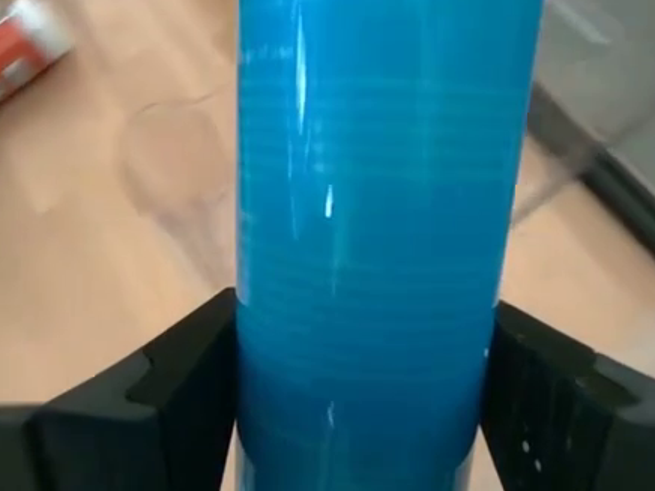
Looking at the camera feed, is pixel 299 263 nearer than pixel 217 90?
Yes

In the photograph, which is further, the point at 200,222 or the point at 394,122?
the point at 200,222

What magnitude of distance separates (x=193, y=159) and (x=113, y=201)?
0.067 metres

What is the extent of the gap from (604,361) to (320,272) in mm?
44

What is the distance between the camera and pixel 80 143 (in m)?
0.375

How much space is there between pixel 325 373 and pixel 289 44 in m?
0.047

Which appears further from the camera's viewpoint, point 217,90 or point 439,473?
point 217,90

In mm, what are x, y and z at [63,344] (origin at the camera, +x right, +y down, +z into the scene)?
(-182, 68, 330)

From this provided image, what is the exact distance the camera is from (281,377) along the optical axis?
0.076m

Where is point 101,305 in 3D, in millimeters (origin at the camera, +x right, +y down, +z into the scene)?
(-159, 42, 337)

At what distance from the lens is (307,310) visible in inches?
2.83

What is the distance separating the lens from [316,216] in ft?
0.225

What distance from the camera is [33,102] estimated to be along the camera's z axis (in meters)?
0.388

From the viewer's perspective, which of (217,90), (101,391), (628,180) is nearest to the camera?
(101,391)

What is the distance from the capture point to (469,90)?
66 millimetres

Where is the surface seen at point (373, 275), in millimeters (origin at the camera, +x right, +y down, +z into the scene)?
(6, 4, 69)

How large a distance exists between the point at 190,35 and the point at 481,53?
1.273 feet

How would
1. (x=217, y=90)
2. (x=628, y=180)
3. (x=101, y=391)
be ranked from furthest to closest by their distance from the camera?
(x=217, y=90), (x=628, y=180), (x=101, y=391)

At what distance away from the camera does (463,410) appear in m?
0.081

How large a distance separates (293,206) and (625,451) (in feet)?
0.169

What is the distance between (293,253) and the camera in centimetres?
7.1

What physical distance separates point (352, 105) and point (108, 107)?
14.81 inches

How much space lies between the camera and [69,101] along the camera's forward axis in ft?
1.266
